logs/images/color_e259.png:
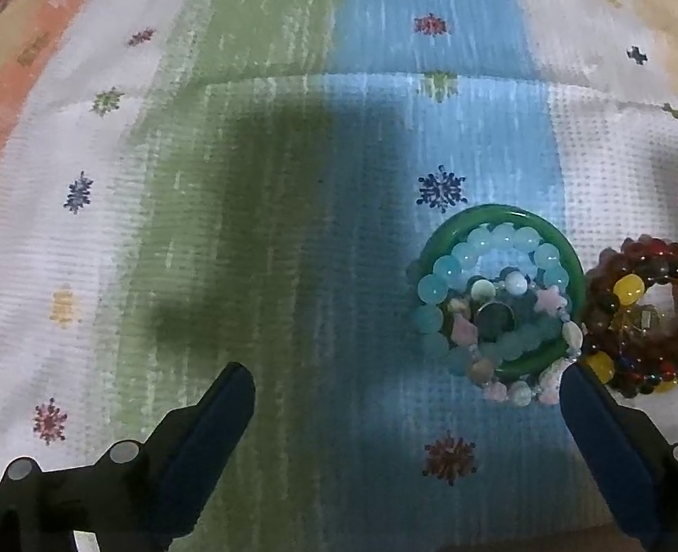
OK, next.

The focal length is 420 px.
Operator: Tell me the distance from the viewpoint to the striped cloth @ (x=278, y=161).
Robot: approx. 193 millimeters
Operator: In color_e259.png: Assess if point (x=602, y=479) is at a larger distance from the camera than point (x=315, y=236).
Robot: no
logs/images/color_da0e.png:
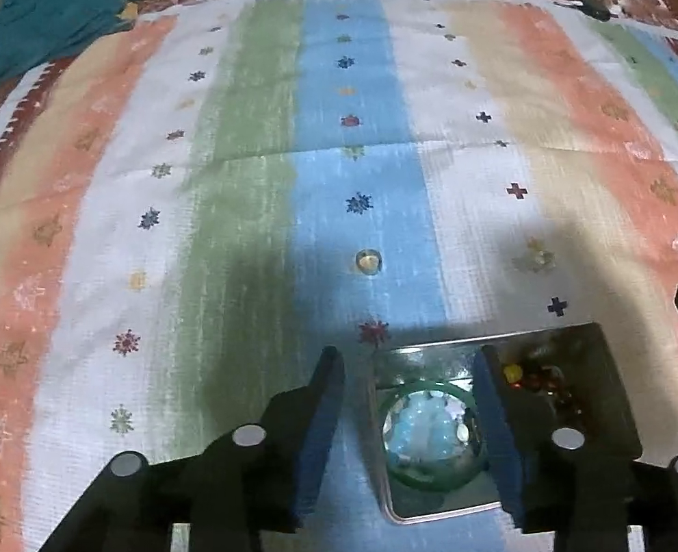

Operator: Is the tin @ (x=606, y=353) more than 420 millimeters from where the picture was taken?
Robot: no
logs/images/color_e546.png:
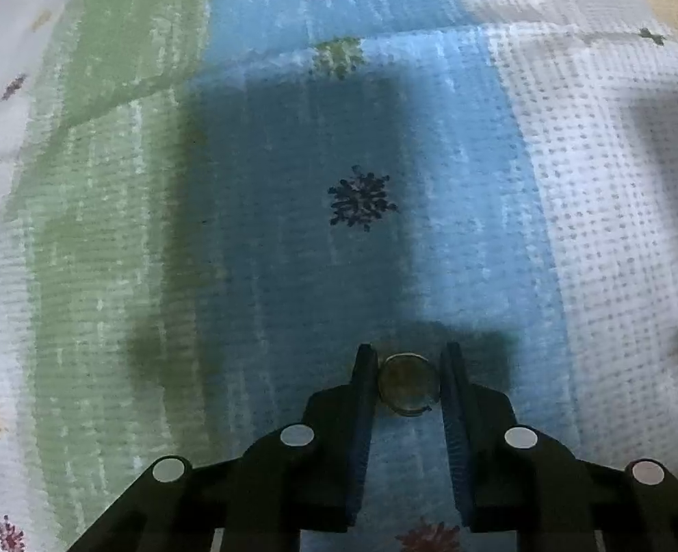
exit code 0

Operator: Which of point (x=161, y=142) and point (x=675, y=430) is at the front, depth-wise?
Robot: point (x=675, y=430)
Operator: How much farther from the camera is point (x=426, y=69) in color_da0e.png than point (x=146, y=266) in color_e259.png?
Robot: 277 millimeters
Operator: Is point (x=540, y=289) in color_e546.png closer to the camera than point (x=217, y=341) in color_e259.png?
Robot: yes
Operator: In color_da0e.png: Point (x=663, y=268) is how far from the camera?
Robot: approx. 305 millimeters
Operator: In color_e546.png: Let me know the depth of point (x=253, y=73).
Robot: approx. 151 millimeters
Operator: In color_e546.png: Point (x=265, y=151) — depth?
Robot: approx. 145 millimeters
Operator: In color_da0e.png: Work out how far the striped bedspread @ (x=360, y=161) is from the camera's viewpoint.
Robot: approx. 377 millimeters
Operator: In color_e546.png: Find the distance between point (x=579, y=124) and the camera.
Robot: approx. 130 millimeters
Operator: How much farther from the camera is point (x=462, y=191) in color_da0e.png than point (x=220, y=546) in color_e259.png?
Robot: 207 millimeters
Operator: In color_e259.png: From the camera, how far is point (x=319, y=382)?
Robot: approx. 164 millimeters
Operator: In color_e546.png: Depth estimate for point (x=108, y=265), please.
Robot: approx. 141 millimeters
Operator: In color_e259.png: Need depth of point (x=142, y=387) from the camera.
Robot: approx. 165 millimeters
